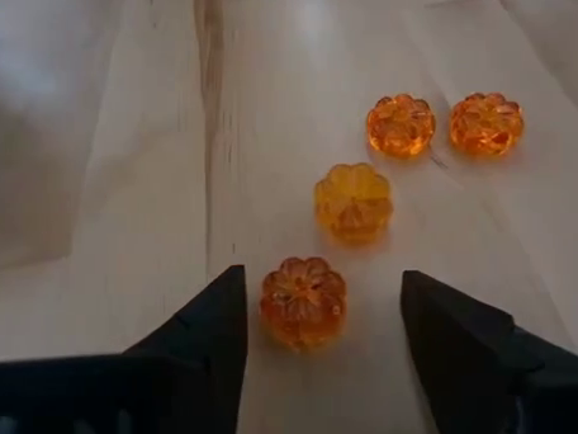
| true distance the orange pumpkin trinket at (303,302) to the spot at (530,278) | 6 centimeters. |
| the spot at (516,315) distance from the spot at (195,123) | 13 centimeters. |
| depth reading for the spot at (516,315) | 10 centimeters. |
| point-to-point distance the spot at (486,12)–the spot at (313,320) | 16 centimeters. |
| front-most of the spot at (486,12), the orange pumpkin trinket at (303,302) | The orange pumpkin trinket at (303,302). |
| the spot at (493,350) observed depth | 6 centimeters. |
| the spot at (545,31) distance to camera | 16 centimeters. |
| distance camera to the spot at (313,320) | 10 centimeters. |
